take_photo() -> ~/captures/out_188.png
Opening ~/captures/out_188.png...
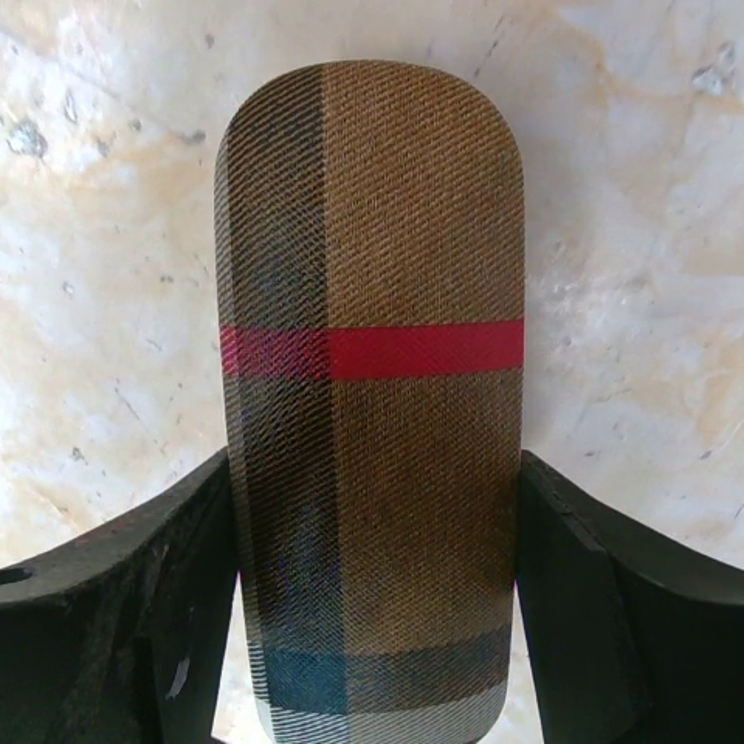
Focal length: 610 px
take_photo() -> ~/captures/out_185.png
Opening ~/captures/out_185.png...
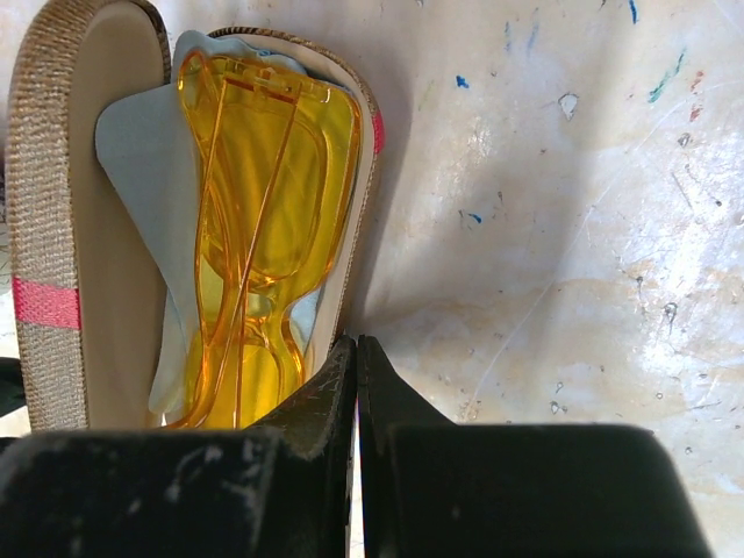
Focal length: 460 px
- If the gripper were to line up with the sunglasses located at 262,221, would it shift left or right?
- left
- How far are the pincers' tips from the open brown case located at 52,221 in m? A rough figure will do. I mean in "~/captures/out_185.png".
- 0.09 metres
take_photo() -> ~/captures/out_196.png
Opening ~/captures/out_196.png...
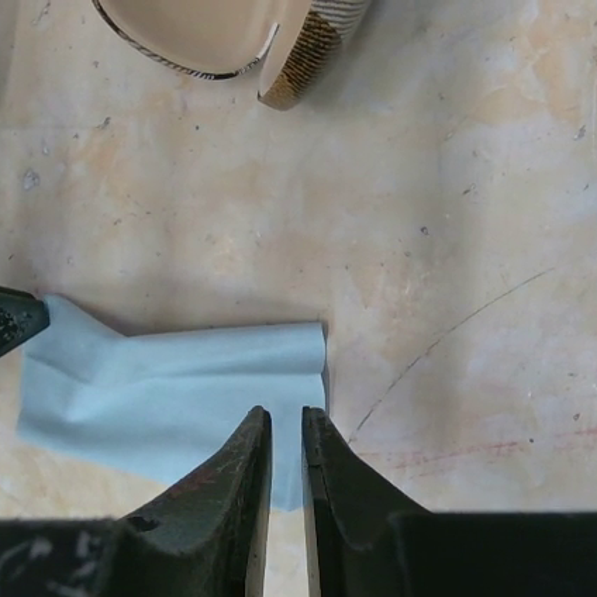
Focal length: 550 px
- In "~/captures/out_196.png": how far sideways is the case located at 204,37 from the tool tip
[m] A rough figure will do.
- left by 0.03 metres
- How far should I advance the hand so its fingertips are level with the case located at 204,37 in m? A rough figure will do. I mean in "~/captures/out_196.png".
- 0.11 metres
